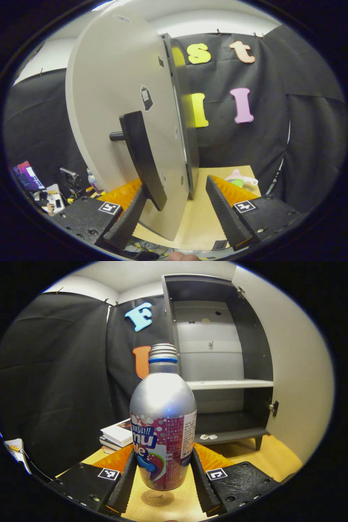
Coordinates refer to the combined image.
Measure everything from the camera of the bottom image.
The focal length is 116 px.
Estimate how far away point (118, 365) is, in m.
0.811
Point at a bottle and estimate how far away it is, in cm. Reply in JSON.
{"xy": [162, 420], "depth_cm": 7.8}
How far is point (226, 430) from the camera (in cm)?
37.1
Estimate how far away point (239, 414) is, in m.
0.477
